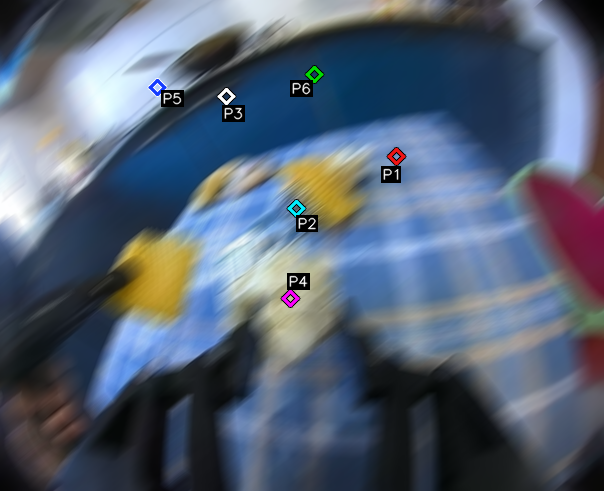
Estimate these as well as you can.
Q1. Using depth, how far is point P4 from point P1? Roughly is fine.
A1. Around 28 cm

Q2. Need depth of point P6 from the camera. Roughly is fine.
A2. Around 49 cm

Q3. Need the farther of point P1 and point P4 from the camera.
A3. Point P1

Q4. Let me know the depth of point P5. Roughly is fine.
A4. Around 77 cm

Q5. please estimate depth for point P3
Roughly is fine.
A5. Around 51 cm

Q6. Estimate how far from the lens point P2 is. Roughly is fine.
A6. Around 24 cm

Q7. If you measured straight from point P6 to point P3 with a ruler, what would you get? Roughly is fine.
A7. Around 25 cm

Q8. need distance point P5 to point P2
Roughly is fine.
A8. Around 117 cm

